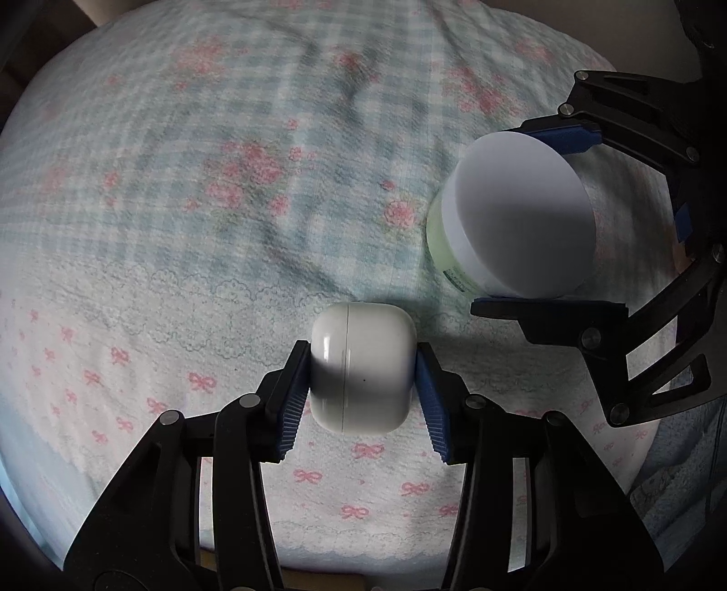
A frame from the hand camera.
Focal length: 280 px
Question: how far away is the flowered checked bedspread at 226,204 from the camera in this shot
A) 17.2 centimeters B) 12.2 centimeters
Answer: B)

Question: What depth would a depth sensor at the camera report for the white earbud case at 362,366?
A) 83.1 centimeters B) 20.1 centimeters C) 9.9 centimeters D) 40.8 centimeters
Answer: C)

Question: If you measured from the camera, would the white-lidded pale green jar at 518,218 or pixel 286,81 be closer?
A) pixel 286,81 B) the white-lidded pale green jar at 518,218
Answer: B)

